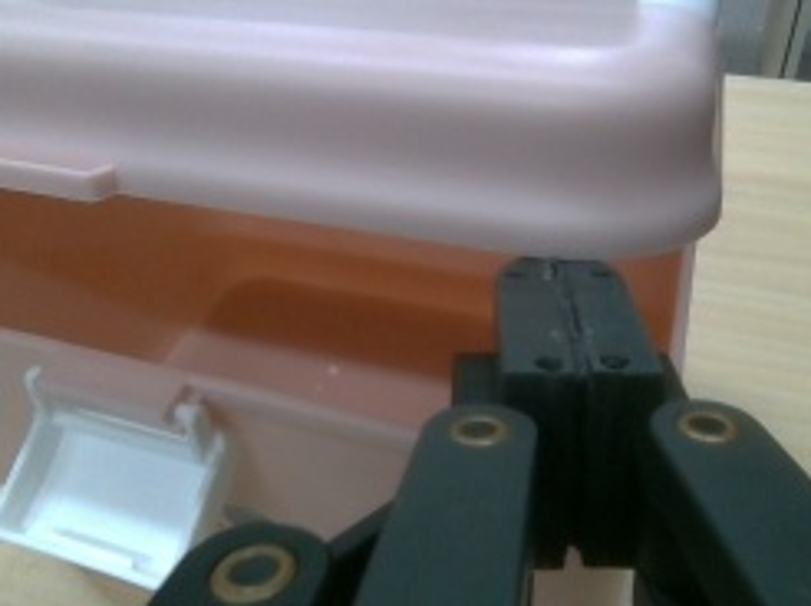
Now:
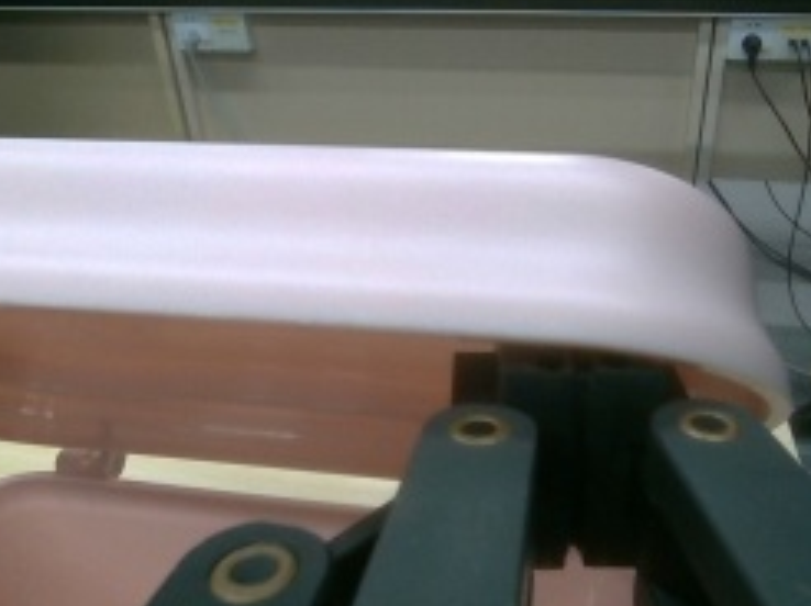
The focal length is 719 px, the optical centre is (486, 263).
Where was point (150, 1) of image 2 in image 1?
out of view
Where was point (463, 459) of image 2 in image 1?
on the gripper
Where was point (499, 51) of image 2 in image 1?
out of view
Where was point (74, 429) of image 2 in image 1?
moved
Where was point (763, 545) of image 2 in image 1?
on the gripper
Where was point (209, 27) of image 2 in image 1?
out of view
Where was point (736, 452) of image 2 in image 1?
on the gripper
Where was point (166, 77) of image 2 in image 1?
out of view
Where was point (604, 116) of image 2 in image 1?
out of view
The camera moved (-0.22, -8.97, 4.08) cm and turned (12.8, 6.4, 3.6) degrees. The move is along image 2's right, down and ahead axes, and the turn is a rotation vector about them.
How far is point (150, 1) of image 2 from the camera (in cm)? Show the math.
In image 1: out of view, so can't triangulate
Estimated depth ~ 106.5 cm
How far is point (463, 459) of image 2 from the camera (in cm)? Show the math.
In image 1: it moves with the camera, so can't triangulate
Estimated depth ~ 6.6 cm
